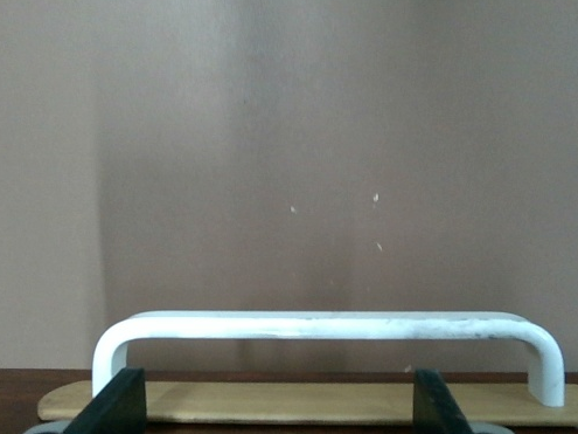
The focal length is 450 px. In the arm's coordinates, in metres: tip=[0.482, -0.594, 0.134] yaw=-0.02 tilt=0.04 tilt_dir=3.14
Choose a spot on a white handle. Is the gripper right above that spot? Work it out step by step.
White handle: at (182, 324)
Spot straight below the gripper: (281, 395)
Gap right in the picture: about -0.037 m
Gap up in the picture: about 0.025 m
Picture right, in the arm's axes = (cos(yaw), sin(yaw)) = (cos(-0.02), sin(-0.02)) = (1.000, -0.020)
Picture up, in the arm's axes = (-sin(yaw), cos(yaw)) = (0.020, 1.000)
Move = gap right * picture right + gap up * picture up = -0.037 * (1.000, -0.020) + 0.025 * (0.020, 1.000) = (-0.036, 0.026) m
Target = tip + move = (0.482, -0.594) + (-0.036, 0.026) = (0.446, -0.568) m
Length of the move = sqrt((-0.036)^2 + 0.026^2) = 0.044 m
Lined up (within 0.02 m)? 0.044 >= 0.02, so no
